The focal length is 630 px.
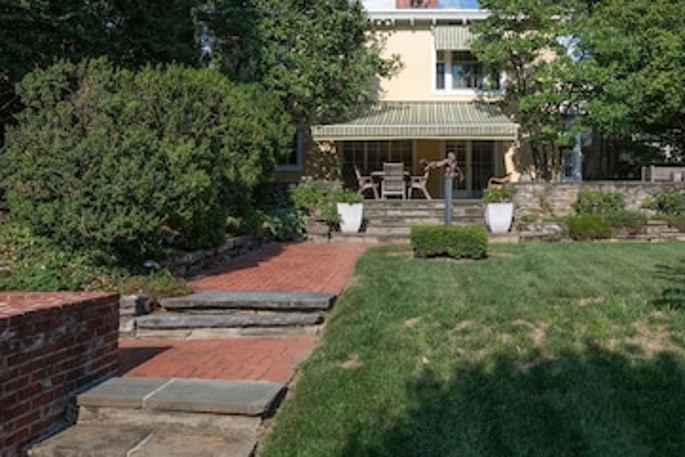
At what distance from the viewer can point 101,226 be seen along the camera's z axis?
25.5 ft

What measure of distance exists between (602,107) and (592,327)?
41.1 ft

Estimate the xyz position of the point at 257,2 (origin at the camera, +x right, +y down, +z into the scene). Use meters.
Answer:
(-2.42, -6.52, 18.06)

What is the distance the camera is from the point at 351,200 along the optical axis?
51.4 ft

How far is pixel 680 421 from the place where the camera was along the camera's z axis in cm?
402

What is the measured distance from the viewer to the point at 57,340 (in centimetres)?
452

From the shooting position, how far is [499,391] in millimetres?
4671

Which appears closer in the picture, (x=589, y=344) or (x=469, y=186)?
(x=589, y=344)

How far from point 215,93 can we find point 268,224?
4.36 metres

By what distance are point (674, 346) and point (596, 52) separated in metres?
14.4

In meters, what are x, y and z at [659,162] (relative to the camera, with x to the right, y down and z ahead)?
(10.74, -2.23, 20.13)

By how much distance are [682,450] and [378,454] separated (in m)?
1.81

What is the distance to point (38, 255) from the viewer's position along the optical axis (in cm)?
810

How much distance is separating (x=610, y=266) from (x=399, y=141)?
40.4 feet

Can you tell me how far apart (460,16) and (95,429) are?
58.4ft

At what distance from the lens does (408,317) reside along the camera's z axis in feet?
22.0

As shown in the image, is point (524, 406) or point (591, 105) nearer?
point (524, 406)

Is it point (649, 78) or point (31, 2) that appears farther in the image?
point (649, 78)

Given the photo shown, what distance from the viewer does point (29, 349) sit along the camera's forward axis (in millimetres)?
4173

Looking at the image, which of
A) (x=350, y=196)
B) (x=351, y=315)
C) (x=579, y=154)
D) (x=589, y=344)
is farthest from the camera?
(x=579, y=154)

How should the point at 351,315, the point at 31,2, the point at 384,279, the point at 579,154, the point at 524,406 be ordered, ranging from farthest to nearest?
the point at 579,154 → the point at 31,2 → the point at 384,279 → the point at 351,315 → the point at 524,406

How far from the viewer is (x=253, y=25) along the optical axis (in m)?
18.1

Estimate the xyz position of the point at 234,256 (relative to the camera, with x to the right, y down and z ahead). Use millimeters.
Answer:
(-1880, 473, 11675)
